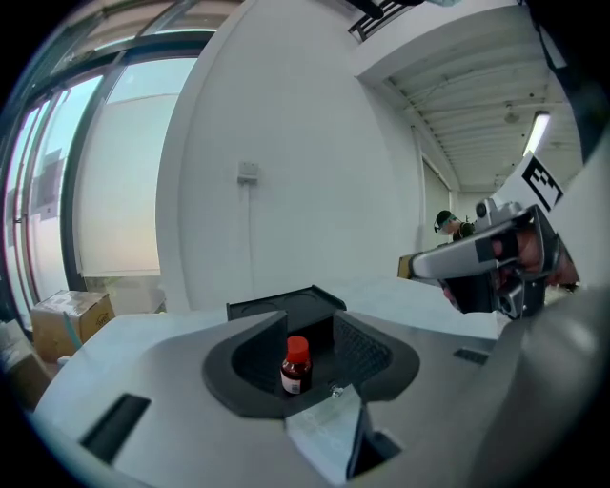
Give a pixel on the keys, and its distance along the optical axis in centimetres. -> No keys in this image.
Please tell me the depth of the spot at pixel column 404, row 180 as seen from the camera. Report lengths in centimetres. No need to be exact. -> 126
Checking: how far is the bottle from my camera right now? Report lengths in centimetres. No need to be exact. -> 15
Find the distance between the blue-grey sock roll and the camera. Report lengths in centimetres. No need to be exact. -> No blue-grey sock roll visible.
